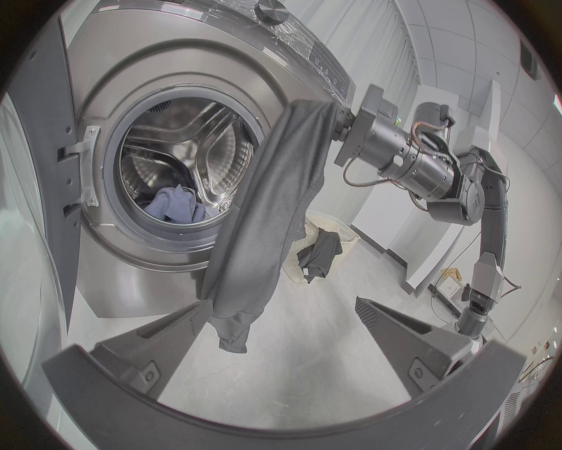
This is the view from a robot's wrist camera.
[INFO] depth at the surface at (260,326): 51.5 centimetres
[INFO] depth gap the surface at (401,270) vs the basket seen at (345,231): 87.8 centimetres
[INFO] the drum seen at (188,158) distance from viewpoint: 43.3 centimetres
